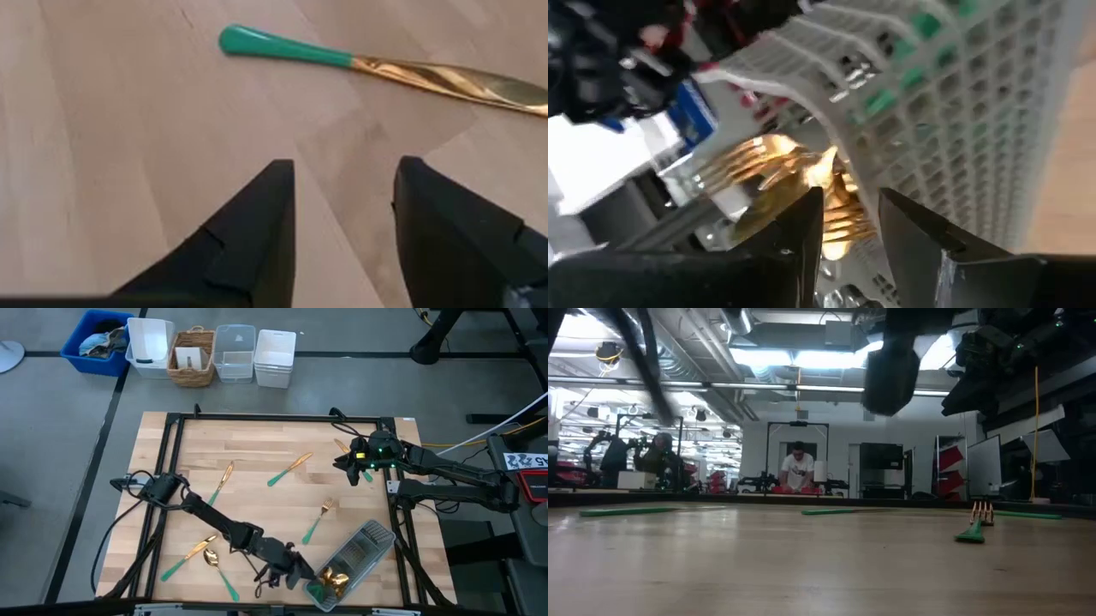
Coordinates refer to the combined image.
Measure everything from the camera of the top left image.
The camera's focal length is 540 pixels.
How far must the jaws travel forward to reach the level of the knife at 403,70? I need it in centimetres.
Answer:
20.9
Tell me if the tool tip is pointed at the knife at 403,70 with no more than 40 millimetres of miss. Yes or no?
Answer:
No.
